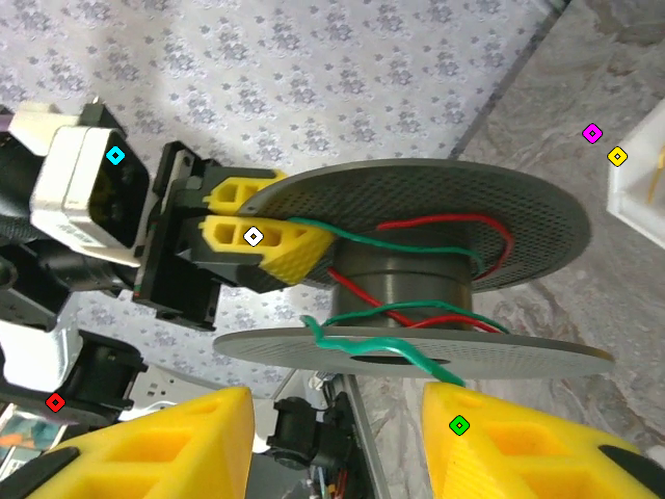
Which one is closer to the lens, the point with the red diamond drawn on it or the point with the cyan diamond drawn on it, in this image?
The point with the cyan diamond drawn on it.
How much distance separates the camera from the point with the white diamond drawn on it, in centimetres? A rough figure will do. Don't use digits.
Twenty-one centimetres.
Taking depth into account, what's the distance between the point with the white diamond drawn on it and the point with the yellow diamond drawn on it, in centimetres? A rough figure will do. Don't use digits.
Thirty-four centimetres.
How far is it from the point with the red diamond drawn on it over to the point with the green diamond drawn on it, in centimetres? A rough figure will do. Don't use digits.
Fifty-one centimetres.
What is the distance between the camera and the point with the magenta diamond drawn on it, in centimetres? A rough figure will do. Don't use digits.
Forty-nine centimetres.
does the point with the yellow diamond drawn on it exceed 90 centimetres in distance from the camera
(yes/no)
No.
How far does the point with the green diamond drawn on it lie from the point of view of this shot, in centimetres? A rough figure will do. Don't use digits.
Seven centimetres.
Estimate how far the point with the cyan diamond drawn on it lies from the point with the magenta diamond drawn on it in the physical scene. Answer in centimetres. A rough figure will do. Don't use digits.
Fifty-three centimetres.
